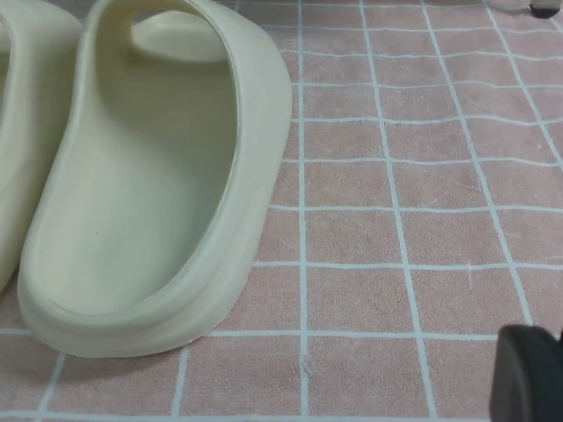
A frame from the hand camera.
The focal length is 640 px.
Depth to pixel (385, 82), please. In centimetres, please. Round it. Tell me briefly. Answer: Pixel (385, 82) sits 43 centimetres from the camera.
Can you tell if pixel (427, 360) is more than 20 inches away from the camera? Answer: no
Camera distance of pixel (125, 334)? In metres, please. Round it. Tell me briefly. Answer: From where the picture was taken, pixel (125, 334) is about 0.25 metres away.
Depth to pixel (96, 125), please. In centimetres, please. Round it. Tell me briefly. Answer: Pixel (96, 125) lies at roughly 33 centimetres from the camera.
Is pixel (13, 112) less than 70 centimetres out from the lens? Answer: yes
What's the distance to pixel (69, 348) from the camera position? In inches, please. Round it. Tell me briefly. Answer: Pixel (69, 348) sits 10 inches from the camera.
